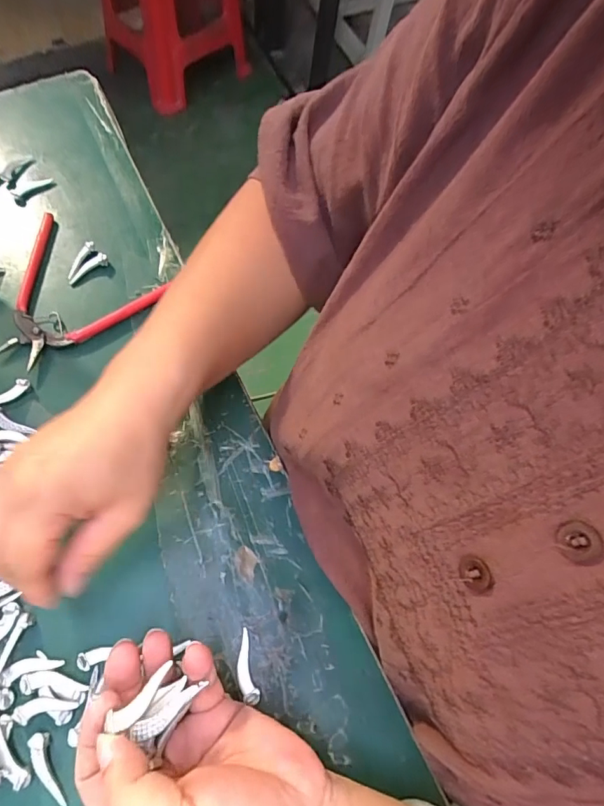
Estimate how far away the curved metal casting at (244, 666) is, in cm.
26.2
